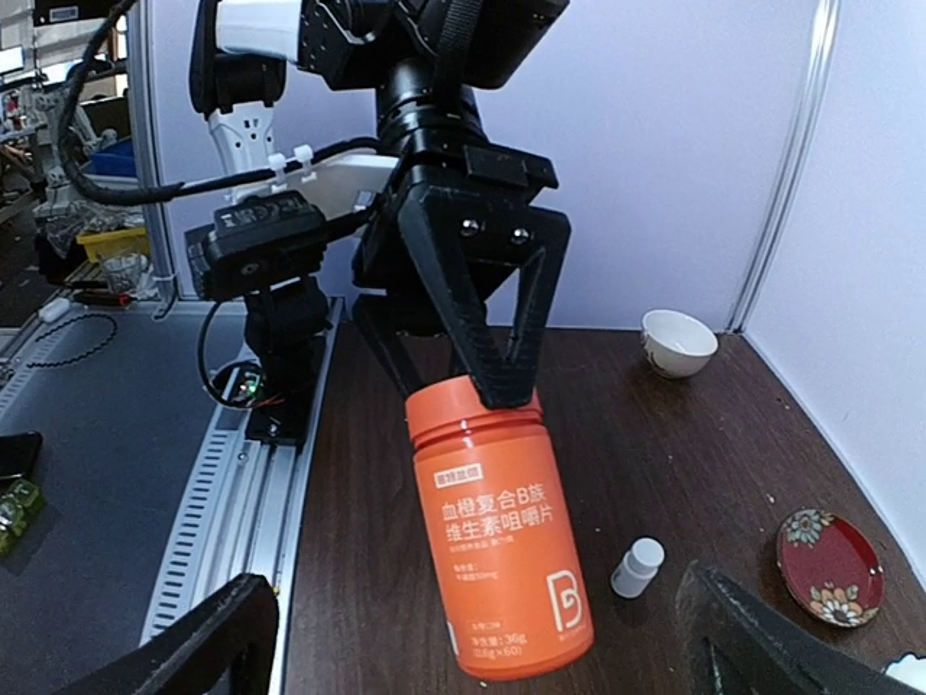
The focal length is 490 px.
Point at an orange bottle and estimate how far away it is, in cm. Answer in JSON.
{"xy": [497, 514], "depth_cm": 15.4}
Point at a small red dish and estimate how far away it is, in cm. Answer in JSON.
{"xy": [828, 563], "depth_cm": 40.4}
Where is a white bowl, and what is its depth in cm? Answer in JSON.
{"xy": [670, 358], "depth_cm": 63.5}
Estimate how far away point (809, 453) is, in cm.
56.0
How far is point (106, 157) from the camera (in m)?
0.710
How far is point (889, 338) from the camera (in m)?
0.507
